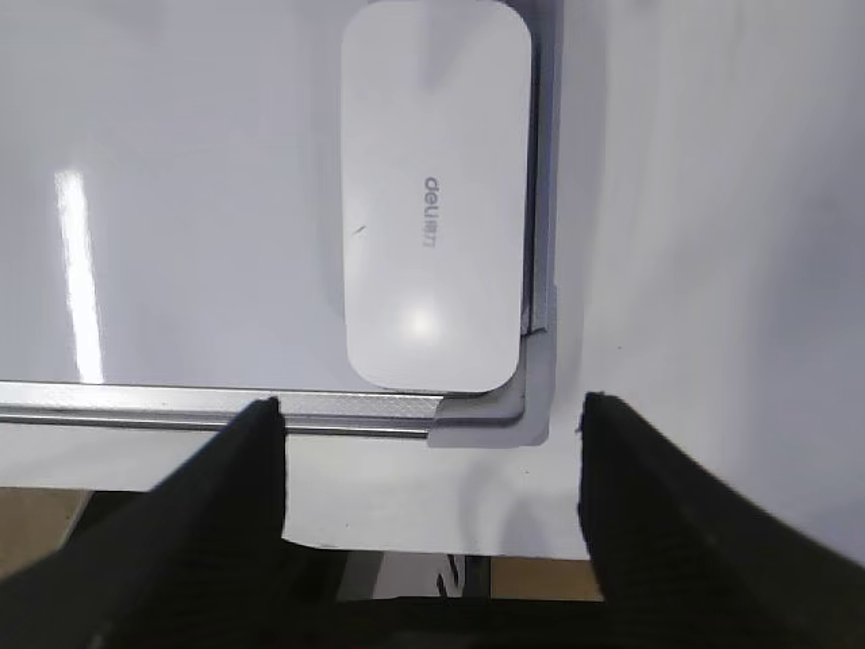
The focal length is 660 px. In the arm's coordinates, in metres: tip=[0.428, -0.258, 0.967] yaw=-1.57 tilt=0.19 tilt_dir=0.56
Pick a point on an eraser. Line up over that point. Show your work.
Eraser: pixel (437, 189)
Spot straight below the gripper: (456, 292)
Offset right in the image ≈ -0.007 m
Offset up in the image ≈ 0.035 m
Image right, in the arm's axes = (cos(yaw), sin(yaw)) = (cos(-1.57), sin(-1.57)) = (0.001, -1.000)
Image up, in the arm's axes = (-sin(yaw), cos(yaw)) = (1.000, 0.001)
Move = offset right · image right + offset up · image up = -0.007 · (0.001, -1.000) + 0.035 · (1.000, 0.001) = (0.035, 0.007) m
Goal = tip + move = (0.428, -0.258) + (0.035, 0.007) = (0.463, -0.251) m
Distance to move = √(0.035² + 0.007²) = 0.036 m
Lined up already (within 0.02 m)? 0.036 ≥ 0.02, so no
